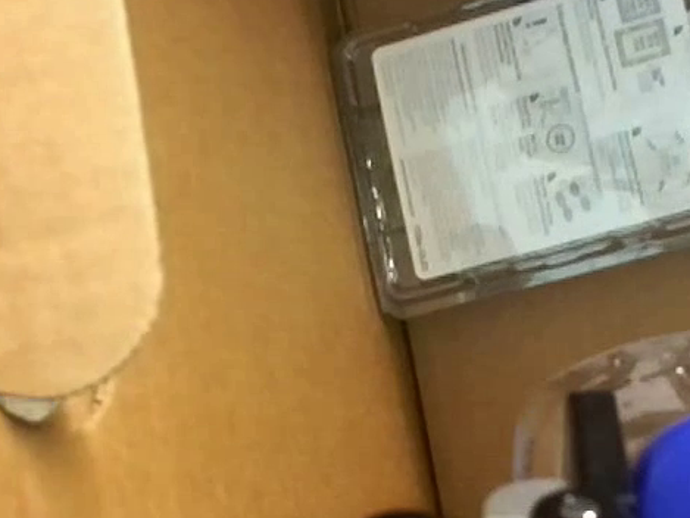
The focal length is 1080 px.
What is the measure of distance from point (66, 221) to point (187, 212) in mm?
69

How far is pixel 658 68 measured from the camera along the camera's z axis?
32.9cm

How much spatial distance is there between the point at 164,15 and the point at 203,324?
74 mm

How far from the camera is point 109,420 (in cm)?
19.9

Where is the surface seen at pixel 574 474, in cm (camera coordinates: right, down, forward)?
(3.1, 2.9, 14.1)

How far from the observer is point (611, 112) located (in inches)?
13.06

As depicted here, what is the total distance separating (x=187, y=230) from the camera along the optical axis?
24.5cm

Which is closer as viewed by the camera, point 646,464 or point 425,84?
point 646,464

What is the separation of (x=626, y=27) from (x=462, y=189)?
71 mm

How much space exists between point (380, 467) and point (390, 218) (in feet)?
0.277

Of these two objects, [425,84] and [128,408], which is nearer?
[128,408]

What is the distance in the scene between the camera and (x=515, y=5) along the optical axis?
13.80 inches

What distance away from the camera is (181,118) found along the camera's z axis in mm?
259

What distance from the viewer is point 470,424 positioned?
1.146ft

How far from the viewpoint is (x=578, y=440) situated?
149mm

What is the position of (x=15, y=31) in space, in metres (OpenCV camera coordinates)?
(-0.051, -0.035, 0.187)

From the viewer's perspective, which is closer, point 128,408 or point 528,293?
point 128,408

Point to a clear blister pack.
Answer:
(552, 131)
